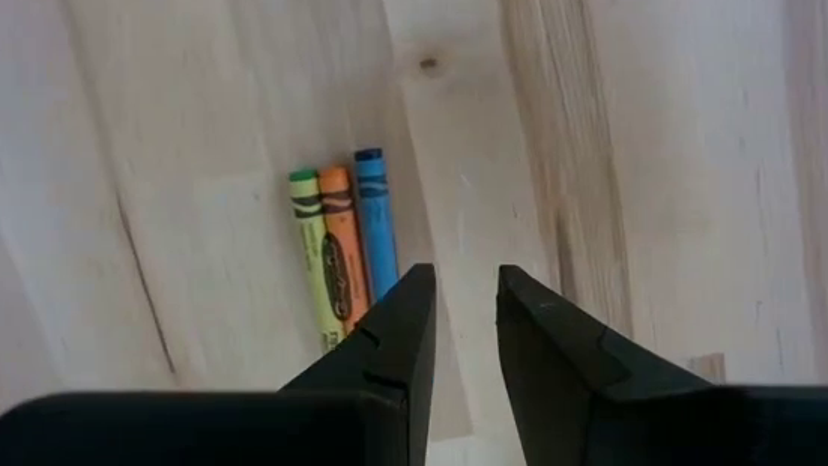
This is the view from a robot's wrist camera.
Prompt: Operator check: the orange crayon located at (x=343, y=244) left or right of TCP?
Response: left

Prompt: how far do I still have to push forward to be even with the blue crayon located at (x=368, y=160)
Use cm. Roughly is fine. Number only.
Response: 4

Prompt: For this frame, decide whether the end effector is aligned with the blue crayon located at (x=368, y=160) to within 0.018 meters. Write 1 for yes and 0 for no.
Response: 0

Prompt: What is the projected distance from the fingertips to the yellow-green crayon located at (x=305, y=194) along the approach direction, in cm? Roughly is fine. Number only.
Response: 4

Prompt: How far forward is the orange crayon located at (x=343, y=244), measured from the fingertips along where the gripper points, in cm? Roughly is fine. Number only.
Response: 4

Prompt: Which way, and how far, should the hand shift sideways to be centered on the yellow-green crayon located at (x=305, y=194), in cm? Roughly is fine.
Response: 5 to the left

